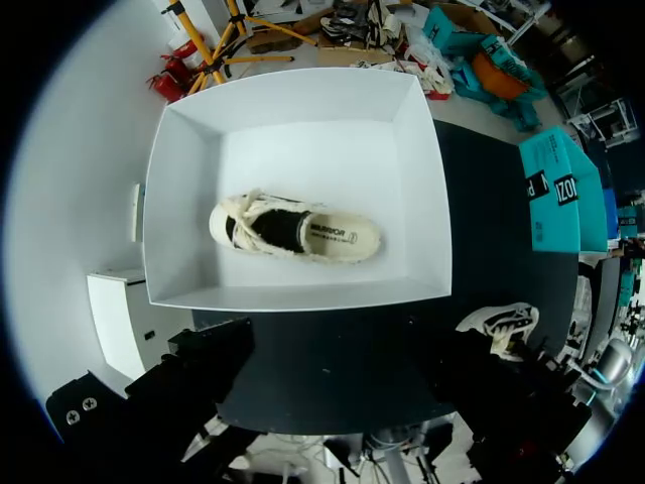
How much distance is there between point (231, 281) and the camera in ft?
1.120

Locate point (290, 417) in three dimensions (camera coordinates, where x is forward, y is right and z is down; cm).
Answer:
(34.6, -8.2, 36.5)

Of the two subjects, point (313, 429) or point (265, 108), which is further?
point (313, 429)

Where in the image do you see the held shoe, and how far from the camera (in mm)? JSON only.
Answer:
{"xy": [499, 324], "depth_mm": 291}

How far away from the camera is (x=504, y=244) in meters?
0.349

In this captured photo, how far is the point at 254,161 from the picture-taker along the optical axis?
33.8 centimetres

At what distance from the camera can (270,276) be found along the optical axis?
1.122 feet

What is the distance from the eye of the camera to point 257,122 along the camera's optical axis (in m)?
0.319

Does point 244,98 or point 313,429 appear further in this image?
point 313,429

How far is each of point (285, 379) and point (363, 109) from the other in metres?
0.505

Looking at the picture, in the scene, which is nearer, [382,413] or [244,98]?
[244,98]

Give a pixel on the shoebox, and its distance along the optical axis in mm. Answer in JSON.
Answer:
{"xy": [302, 112], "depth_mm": 305}

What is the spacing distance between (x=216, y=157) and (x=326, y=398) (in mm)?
513

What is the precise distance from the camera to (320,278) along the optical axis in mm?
342

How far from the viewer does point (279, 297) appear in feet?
0.852

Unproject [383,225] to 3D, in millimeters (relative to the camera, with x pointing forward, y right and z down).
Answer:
(343, 90, -38)

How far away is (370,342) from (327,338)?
7.7cm

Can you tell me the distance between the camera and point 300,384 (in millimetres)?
345

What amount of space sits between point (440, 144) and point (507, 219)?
0.743 feet
